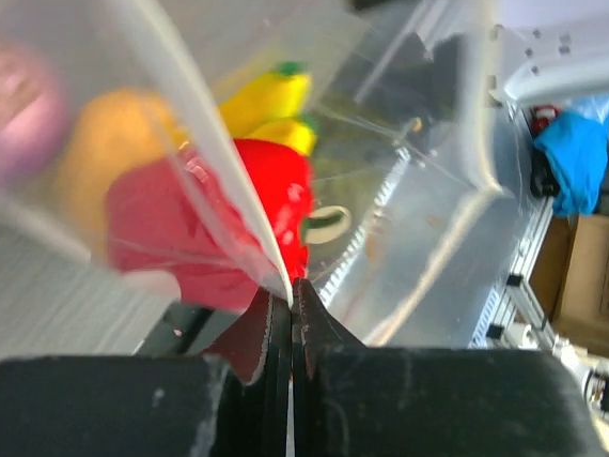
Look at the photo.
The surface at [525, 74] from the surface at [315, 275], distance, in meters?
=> Close to 0.297 m.
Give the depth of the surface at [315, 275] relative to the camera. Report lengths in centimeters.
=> About 48.5 cm.
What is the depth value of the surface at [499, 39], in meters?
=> It's about 0.420 m away.
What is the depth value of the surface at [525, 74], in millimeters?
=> That's 408 mm.
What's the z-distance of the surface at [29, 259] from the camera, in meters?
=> 0.302 m from the camera.
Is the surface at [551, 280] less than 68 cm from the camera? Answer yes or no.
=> no
